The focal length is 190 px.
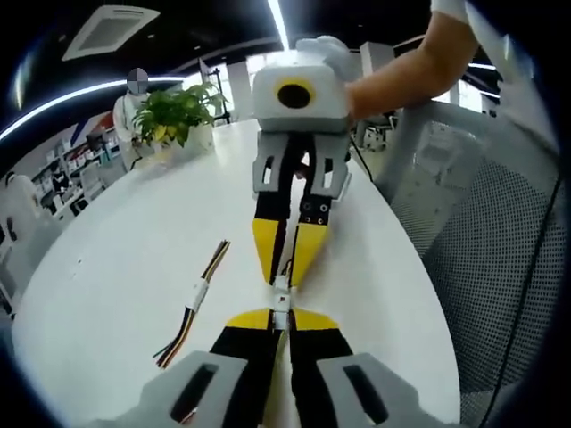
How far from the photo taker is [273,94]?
113 mm

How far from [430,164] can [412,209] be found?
6.9 cm

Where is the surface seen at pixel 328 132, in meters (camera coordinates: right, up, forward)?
(0.038, 0.076, 0.143)

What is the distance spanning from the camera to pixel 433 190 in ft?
0.60

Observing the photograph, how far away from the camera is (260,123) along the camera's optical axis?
147 millimetres

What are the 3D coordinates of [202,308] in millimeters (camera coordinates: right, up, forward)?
(-76, -80, 150)

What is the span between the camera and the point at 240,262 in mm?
193

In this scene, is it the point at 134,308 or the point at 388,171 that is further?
the point at 388,171

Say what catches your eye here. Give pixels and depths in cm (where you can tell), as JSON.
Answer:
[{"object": "grey mesh chair", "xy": [500, 251]}, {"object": "white table", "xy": [116, 259]}, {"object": "potted plant", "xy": [175, 114], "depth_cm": 50.3}]

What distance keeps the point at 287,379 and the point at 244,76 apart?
6121 millimetres

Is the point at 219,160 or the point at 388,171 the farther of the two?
the point at 219,160

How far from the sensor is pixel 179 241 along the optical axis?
236 mm

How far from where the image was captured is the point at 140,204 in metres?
0.38

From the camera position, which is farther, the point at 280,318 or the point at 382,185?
the point at 382,185

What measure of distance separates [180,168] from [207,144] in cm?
15.5

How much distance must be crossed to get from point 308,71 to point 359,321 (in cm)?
18.4

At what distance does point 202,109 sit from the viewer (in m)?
0.56

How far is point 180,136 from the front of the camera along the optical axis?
0.54 metres
